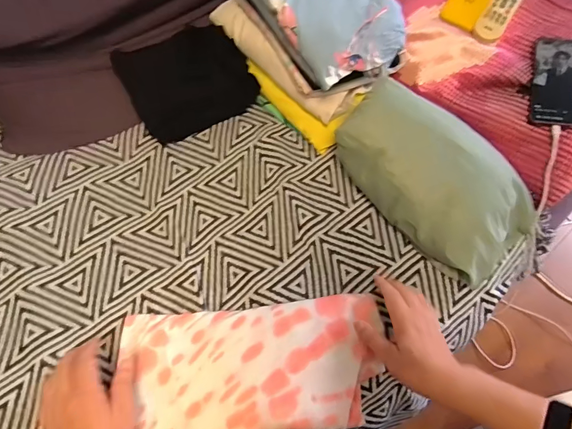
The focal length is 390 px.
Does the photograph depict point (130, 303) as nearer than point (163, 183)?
Yes

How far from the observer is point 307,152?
2.258 feet

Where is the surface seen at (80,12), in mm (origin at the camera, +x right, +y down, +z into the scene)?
(-349, -344, 672)

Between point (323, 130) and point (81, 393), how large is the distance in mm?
503

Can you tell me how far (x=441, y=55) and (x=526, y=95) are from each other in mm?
156

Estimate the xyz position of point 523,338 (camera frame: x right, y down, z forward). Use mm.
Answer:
(587, 306, 930)

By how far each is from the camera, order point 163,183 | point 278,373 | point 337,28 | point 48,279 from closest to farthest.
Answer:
point 278,373
point 337,28
point 48,279
point 163,183

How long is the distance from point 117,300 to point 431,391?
17.74 inches

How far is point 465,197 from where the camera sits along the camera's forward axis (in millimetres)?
529

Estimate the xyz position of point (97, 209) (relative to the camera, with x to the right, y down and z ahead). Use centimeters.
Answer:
(-30.9, -0.9, 66.0)

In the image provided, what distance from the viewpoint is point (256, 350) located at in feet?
1.67

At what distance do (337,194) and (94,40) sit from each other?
50.7 cm

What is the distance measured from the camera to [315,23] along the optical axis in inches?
21.57

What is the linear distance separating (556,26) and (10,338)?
969 mm

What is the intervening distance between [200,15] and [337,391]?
26.69 inches

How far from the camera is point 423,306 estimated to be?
0.50 metres

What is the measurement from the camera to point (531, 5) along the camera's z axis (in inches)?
25.27

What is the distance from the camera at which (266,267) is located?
23.67 inches

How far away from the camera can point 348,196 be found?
63.7cm

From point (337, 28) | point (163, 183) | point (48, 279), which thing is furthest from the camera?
point (163, 183)

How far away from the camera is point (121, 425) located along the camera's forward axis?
0.46m

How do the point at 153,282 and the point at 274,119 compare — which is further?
the point at 274,119
